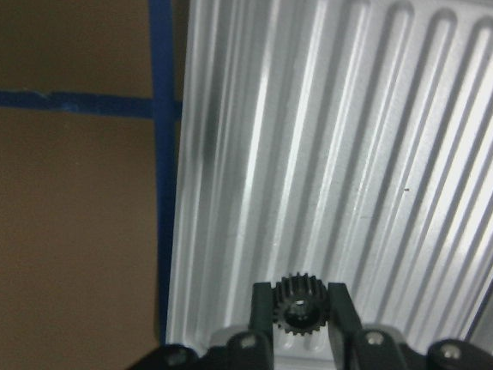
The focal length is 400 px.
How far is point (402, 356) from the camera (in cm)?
10.1
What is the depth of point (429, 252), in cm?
22.6
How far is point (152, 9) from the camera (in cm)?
17.4
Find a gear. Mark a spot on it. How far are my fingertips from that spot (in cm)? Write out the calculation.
Where the fingertips would meet: pixel (299, 307), depth ≈ 16.0 cm
Gear: pixel (301, 300), depth ≈ 14.5 cm
Forward = object depth - fingertip depth = 14.5 - 16.0 = -1.5 cm
Right of the fingertips ≈ 0.0 cm
Down from the fingertips ≈ -0.8 cm
Distance = √(forward² + right² + down²) = √((-1.5)² + 0.0² + (-0.8)²) = 1.7 cm
